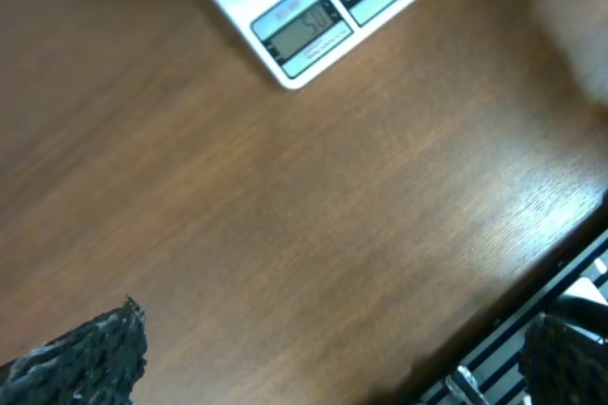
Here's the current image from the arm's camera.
Prompt: How far do the fingertips need to slide left or right to match up with the scale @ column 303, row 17? Give it in centimetres. Count left as positive.
Response: 3.1

Prompt: Vertically, in the gripper's view, how far is the scale from the jaws' center line? Give it in centimetres. Count up as positive.
Response: 5.2

Prompt: Determine the axial distance between the fingertips and the scale. Give it in centimetres.
Response: 28.8

